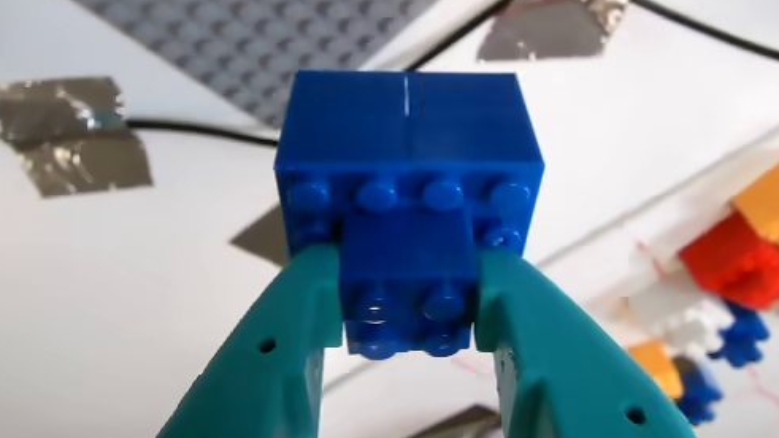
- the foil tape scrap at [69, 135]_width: 0.034 m
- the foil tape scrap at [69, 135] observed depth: 0.169 m
